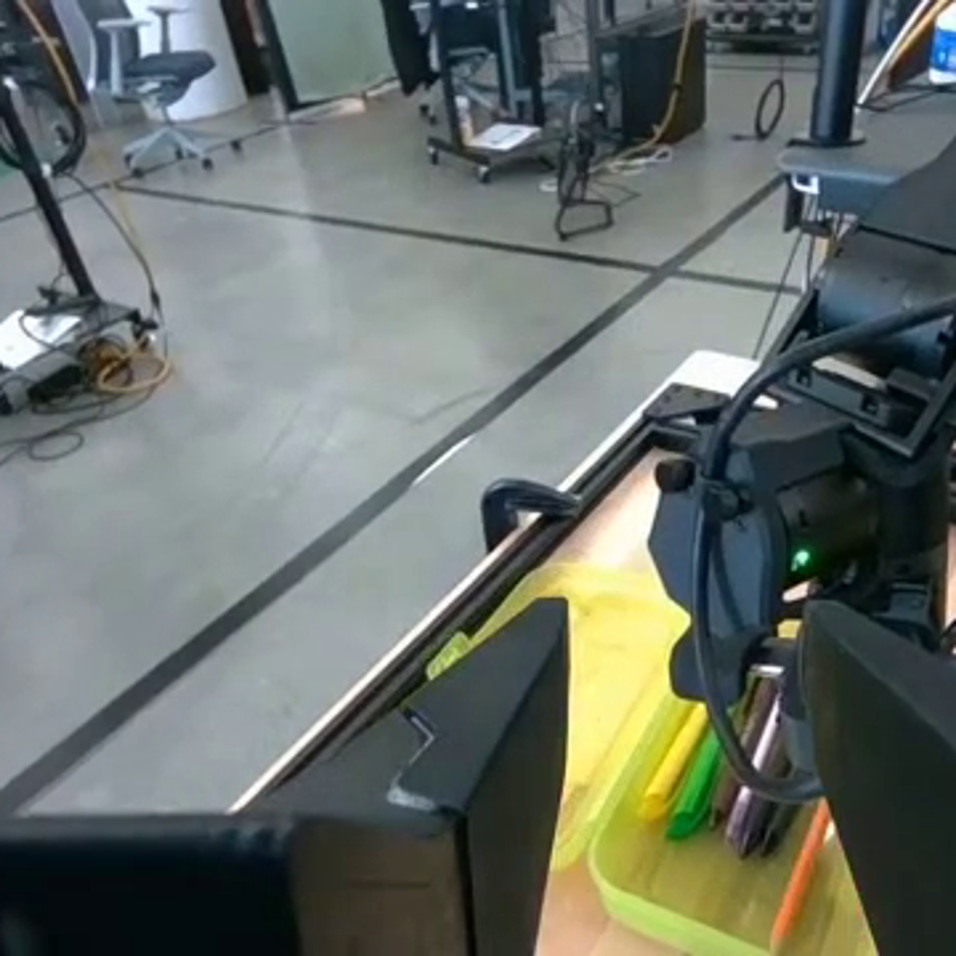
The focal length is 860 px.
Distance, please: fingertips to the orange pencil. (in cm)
about 37.2 centimetres
